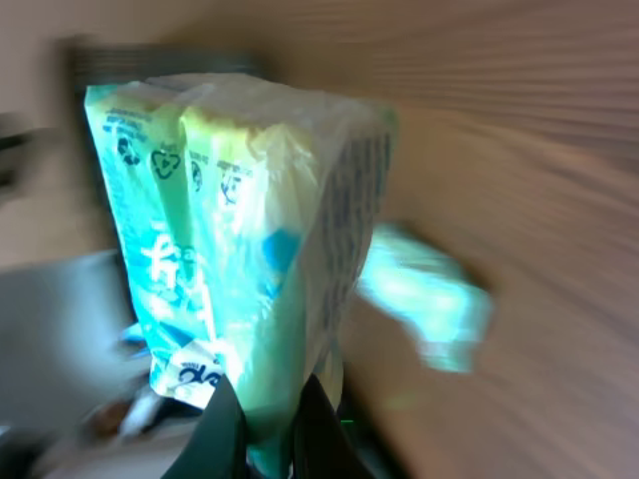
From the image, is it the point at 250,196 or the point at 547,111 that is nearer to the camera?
the point at 250,196

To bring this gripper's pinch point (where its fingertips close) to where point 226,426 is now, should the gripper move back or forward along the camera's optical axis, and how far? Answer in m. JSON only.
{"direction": "back", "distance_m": 0.027}

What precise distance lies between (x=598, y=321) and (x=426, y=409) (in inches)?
8.09

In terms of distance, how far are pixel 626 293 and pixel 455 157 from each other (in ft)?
0.427

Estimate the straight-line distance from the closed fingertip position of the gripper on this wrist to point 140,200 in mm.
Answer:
58

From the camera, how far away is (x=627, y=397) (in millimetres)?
225

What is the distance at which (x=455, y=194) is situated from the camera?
0.309 m

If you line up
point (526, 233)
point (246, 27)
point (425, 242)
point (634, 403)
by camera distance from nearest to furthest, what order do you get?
point (634, 403)
point (526, 233)
point (425, 242)
point (246, 27)

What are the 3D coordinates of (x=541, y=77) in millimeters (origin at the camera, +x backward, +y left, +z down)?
(-234, -115, -84)

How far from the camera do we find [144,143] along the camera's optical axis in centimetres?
9.6

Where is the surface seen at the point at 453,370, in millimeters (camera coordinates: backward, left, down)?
(-348, -104, 103)

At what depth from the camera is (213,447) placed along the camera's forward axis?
0.061 m

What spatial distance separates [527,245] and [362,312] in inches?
9.51

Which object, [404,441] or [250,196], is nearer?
[250,196]

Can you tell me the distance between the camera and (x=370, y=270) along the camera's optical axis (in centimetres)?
37.1

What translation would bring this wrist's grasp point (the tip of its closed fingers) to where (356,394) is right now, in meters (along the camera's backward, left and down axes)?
(-0.448, -0.053, 0.158)

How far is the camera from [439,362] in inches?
13.34

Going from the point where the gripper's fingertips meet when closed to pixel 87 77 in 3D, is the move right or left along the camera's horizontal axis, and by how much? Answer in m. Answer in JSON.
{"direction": "left", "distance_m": 0.256}

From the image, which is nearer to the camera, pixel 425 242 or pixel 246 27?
pixel 425 242

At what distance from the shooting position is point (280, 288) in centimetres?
8.0

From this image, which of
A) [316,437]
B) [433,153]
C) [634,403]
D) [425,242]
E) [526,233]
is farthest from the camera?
[425,242]

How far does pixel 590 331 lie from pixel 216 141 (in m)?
0.232

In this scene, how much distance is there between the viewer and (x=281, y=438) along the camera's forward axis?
0.262 ft

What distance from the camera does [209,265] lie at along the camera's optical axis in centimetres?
8.8

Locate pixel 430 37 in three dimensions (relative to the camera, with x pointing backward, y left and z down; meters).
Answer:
(-0.302, -0.076, -0.139)

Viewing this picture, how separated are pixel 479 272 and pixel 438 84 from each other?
13.2 centimetres

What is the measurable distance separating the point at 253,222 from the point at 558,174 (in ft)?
0.686
